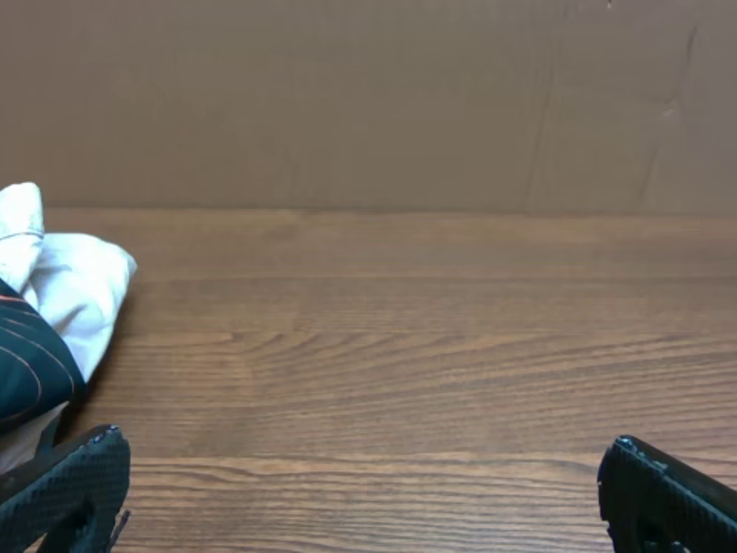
Q: What's the camera's distance to the surface at x=241, y=395?
A: Roughly 13.4 inches
Q: Need to know if the surface at x=340, y=131 is further from the camera than the surface at x=115, y=397. Write 1 for yes and 0 for no.
A: 1
Q: How far is the surface at x=2, y=424 away from the surface at x=241, y=395?
A: Roughly 5.8 inches
